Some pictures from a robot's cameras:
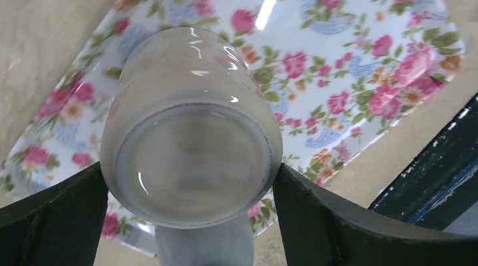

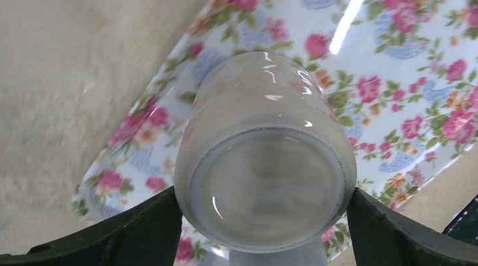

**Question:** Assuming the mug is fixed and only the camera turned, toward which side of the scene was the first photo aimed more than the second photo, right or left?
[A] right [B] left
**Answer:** [A]

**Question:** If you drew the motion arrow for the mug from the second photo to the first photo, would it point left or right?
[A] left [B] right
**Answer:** [A]

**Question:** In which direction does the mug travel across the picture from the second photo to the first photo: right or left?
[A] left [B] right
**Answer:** [A]

